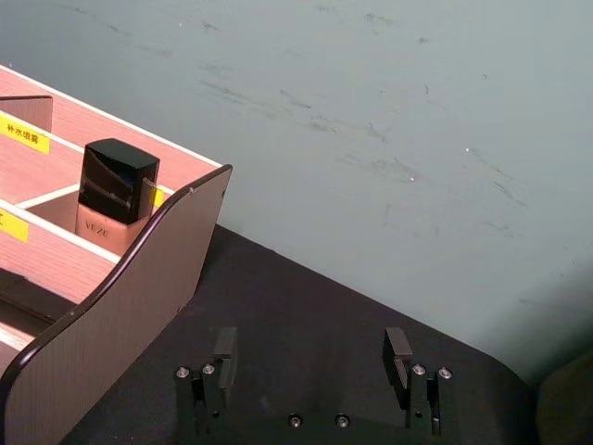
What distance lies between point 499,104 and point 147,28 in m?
0.402

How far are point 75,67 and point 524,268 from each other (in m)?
0.609

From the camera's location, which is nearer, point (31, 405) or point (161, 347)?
point (31, 405)

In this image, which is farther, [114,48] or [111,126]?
[114,48]

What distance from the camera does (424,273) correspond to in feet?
1.457

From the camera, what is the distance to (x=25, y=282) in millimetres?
214

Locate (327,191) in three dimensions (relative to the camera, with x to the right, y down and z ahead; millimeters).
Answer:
(40, -38, 441)

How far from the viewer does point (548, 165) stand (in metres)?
0.369

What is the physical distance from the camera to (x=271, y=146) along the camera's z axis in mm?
440

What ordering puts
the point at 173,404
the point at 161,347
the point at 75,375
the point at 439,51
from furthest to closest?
the point at 439,51, the point at 161,347, the point at 173,404, the point at 75,375

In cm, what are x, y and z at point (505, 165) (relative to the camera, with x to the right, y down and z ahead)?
(22.1, -6.0, 37.9)

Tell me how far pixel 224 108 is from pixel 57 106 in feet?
0.595

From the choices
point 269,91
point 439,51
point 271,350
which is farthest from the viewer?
point 269,91

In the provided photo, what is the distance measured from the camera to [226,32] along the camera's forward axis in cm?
40.8

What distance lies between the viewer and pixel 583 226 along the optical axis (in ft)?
1.247

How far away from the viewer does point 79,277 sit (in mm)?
208

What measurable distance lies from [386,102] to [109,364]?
34.6cm

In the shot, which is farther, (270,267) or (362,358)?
(270,267)

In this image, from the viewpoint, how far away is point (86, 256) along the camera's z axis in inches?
7.91

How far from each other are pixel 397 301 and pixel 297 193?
0.618 feet

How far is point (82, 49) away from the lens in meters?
0.463

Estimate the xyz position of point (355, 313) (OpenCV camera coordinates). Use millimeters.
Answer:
(70, 104, 417)

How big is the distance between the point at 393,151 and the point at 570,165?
17.4cm
